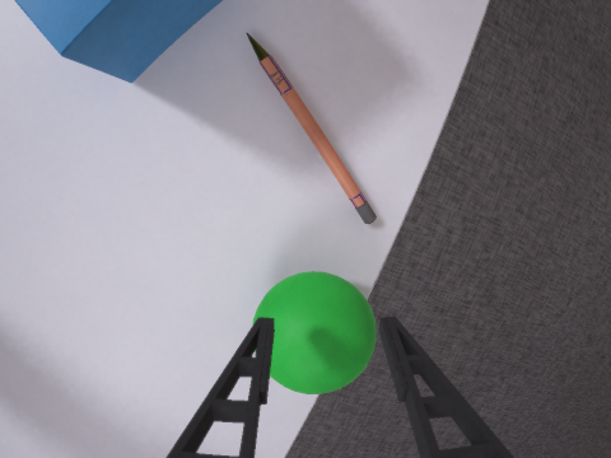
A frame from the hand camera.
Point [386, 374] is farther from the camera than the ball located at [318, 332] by 85 centimeters.
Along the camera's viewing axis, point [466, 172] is 92 centimeters out.
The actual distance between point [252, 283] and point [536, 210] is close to 101 centimeters.
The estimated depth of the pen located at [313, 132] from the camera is 21 centimeters.
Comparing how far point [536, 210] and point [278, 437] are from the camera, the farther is point [536, 210].
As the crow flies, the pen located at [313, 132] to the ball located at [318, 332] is 10 centimeters.
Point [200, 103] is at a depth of 20 centimeters.
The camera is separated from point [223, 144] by 21 centimeters.
